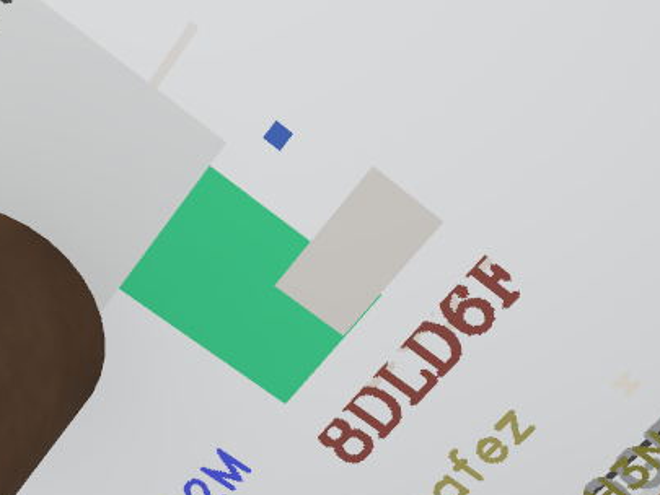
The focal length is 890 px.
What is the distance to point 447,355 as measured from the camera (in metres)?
0.151

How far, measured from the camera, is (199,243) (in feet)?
0.490

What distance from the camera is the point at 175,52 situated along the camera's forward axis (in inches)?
5.47

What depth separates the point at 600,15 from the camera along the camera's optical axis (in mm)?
128

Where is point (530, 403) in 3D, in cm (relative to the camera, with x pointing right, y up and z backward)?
(3.5, -2.7, -15.2)

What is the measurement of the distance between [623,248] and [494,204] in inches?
0.88

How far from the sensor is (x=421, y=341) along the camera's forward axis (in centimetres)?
15.0

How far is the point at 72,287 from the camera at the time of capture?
15.1 cm

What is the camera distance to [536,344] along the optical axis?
5.81 inches

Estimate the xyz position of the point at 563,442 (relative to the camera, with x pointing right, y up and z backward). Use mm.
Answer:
(42, -35, -154)

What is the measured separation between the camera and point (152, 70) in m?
0.140

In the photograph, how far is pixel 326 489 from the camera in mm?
164

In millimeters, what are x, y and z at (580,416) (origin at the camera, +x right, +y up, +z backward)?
(44, -30, -151)
